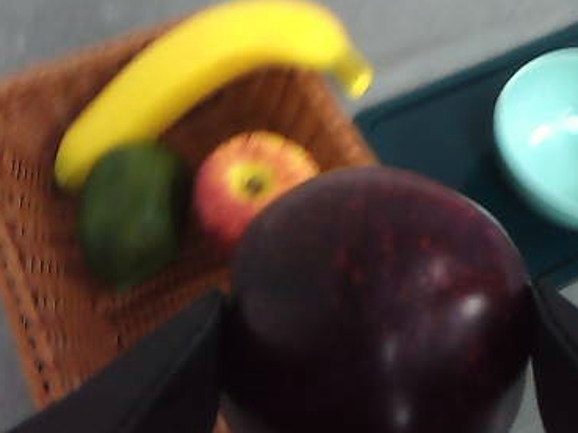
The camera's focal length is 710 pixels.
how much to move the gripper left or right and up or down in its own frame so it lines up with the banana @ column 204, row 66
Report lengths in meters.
0.100 meters to the left, 0.033 meters down

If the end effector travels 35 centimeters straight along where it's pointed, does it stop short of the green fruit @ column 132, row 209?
no

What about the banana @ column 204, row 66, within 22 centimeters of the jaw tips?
no

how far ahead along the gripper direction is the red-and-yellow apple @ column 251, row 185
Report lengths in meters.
0.233 meters

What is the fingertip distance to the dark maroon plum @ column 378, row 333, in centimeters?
2.3 centimeters

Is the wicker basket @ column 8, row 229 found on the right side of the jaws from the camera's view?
no

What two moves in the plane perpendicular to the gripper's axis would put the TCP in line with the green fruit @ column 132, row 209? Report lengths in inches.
5.1 inches to the left, 3.8 inches down

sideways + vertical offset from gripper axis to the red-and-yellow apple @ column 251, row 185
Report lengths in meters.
0.068 meters to the left, 0.083 meters down

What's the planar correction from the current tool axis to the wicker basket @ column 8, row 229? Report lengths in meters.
0.192 meters to the left, 0.103 meters down

